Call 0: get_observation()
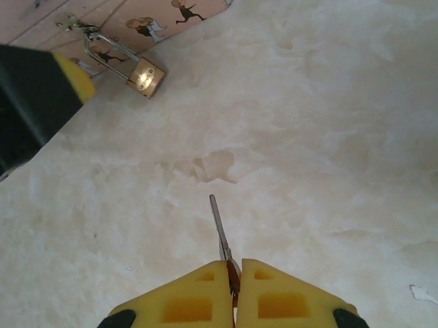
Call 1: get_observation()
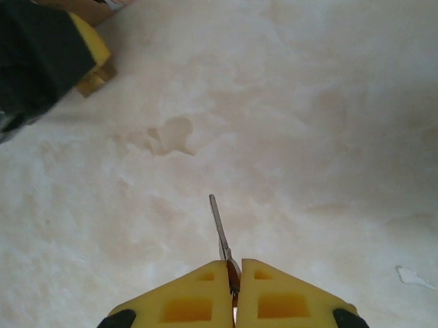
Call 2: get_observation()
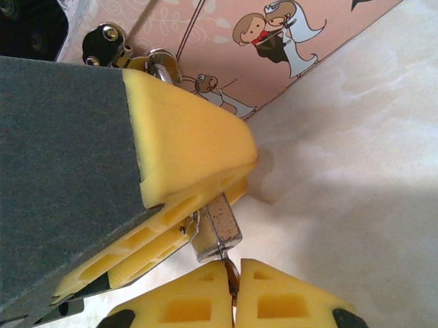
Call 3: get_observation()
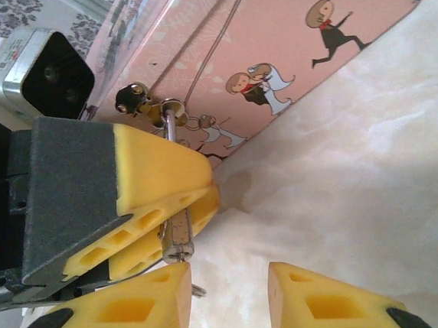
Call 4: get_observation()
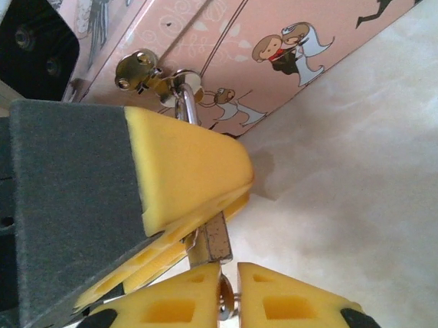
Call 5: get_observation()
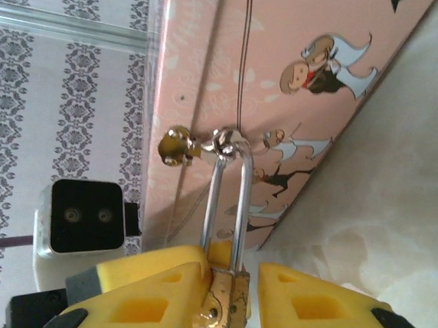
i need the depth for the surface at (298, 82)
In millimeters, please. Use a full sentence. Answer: The picture puts the surface at (298, 82) at a depth of 113 mm.
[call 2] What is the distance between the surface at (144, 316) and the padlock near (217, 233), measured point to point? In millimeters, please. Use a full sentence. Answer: As the crow flies, the surface at (144, 316) to the padlock near (217, 233) is 32 mm.
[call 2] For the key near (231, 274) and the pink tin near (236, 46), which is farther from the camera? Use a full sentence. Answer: Out of the key near (231, 274) and the pink tin near (236, 46), the one further from the camera is the pink tin.
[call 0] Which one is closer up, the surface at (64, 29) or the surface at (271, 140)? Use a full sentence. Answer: Looking at the surface at (64, 29) and the surface at (271, 140), the camera sits closer to the surface at (271, 140).
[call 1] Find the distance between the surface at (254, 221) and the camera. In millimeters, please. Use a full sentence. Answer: The scene depth at the surface at (254, 221) is 176 mm.
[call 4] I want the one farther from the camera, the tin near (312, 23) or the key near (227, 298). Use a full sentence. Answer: Of the two, the tin near (312, 23) and the key near (227, 298), the farther is the tin.
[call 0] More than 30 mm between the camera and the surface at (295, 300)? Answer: yes
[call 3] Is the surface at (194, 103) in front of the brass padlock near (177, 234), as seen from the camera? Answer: no
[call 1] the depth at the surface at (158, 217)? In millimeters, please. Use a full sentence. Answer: From where the picture was taken, the surface at (158, 217) is about 213 mm away.
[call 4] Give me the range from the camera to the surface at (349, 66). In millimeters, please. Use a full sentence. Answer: Looking through the camera, the surface at (349, 66) is about 134 mm away.
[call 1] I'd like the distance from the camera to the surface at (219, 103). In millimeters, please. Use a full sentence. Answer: Measured from the camera, the surface at (219, 103) is 193 mm away.
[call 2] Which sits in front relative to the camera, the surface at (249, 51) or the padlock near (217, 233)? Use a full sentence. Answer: Between the padlock near (217, 233) and the surface at (249, 51), the nearer to the camera turns out to be the padlock near (217, 233).
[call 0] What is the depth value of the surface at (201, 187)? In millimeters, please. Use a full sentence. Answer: The camera is separated from the surface at (201, 187) by 250 mm.
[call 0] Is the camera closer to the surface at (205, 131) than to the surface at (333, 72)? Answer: no
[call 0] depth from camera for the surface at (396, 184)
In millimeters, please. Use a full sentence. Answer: From the look of it, the surface at (396, 184) is 177 mm from the camera.
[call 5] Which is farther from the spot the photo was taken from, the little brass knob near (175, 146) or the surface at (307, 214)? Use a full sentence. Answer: Between the little brass knob near (175, 146) and the surface at (307, 214), the more distant from the lens is the surface at (307, 214).
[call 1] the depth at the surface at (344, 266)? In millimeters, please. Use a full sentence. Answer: The surface at (344, 266) is at a depth of 151 mm.
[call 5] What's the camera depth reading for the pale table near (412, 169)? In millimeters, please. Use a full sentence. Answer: Relative to the camera, the pale table near (412, 169) sits at a depth of 109 mm.
